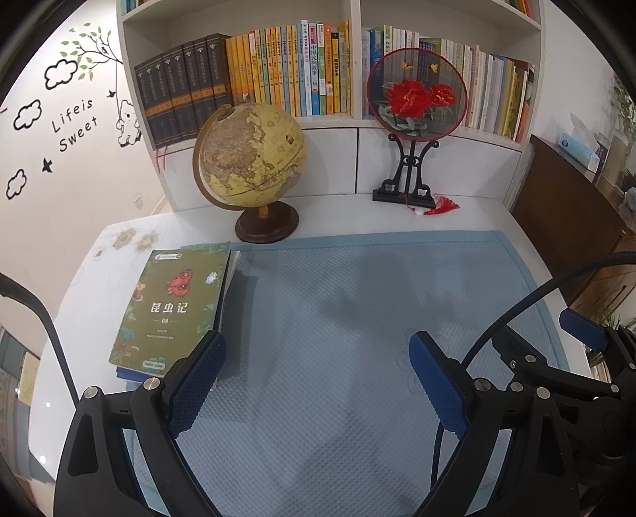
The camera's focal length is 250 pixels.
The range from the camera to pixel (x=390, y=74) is 33.9 centimetres.
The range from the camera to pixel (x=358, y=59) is 33.7 centimetres.
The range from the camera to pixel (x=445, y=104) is 35.4 centimetres.
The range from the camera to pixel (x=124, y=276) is 44.1 centimetres.
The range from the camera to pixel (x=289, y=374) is 29.6 centimetres.
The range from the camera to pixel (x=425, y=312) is 34.4 centimetres.
